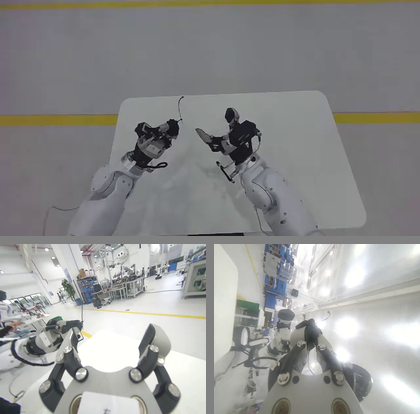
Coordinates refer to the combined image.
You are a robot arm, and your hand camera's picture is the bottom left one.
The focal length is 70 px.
> Which one is more distant from the lens: the white sticker at (x=44, y=339) or the white label at (x=109, y=402)?
Given the white sticker at (x=44, y=339) and the white label at (x=109, y=402), the farther one from the lens is the white sticker.
> How far back from the lens is the spot at (x=30, y=300)?
The spot at (x=30, y=300) appears at a camera distance of 4.95m.
> Depth of the spot at (x=145, y=269) from the viewer?
Judging by eye, the spot at (x=145, y=269) is 5.31m from the camera.
> How far from the white sticker at (x=44, y=339) is the white label at (x=109, y=402)?
The actual distance between the white label at (x=109, y=402) and the white sticker at (x=44, y=339) is close to 0.22m.
> From where the camera stands, is the spot at (x=144, y=294) or the spot at (x=55, y=374) closer?
For the spot at (x=144, y=294) versus the spot at (x=55, y=374), closer to the camera is the spot at (x=55, y=374).
> Give me the depth of the spot at (x=173, y=320).
The depth of the spot at (x=173, y=320) is 1.56m.
> The spot at (x=164, y=289) is how far from the camera?
The spot at (x=164, y=289) has a depth from the camera of 3.55m.
